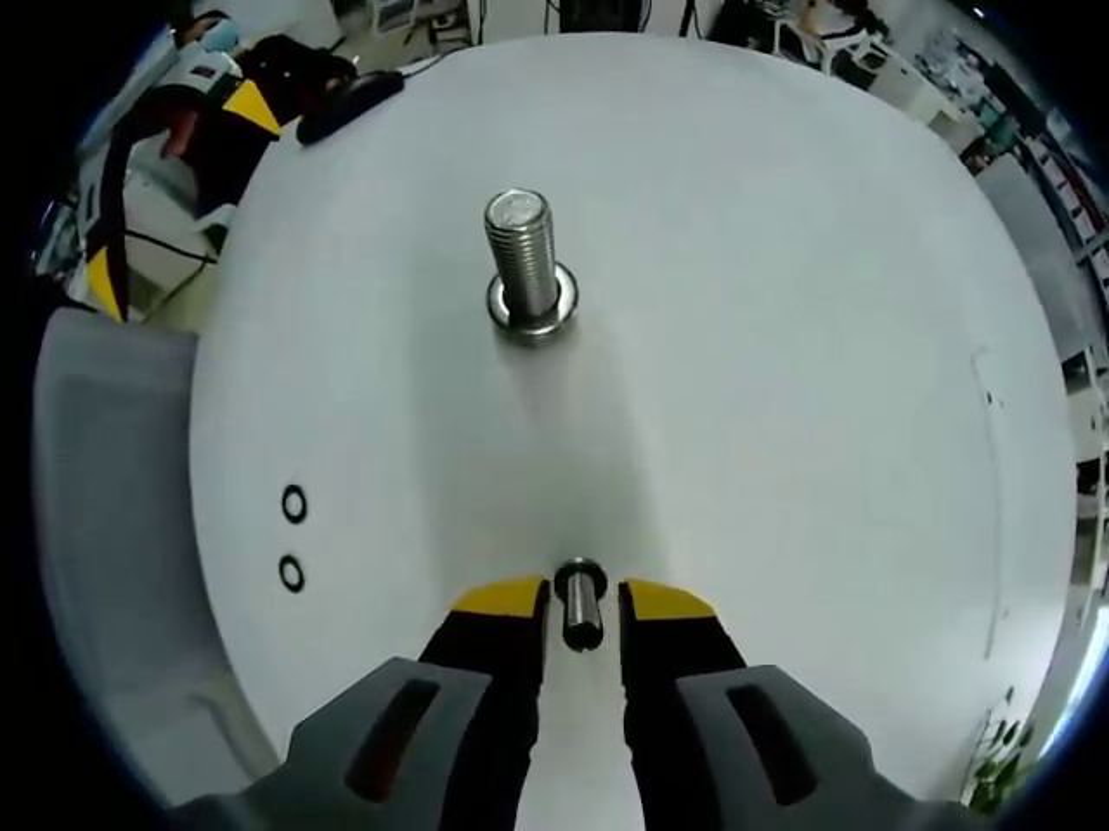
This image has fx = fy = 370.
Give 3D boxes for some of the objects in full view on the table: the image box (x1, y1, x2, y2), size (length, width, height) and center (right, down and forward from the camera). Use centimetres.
- large silver bolt: [483, 189, 577, 343], [3.4, 2.6, 6.7], [-1.0, -4.6, 12.2] cm

